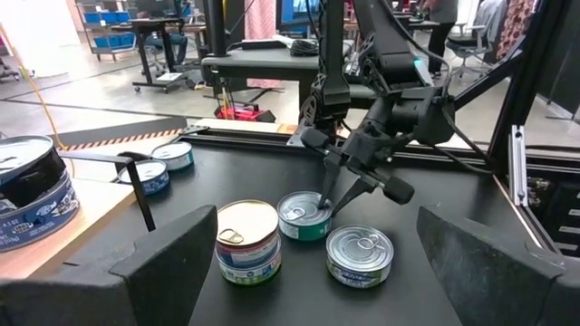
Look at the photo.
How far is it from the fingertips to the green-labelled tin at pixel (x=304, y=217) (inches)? roughly 13.2 inches
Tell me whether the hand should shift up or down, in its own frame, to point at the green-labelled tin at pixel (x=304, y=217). down
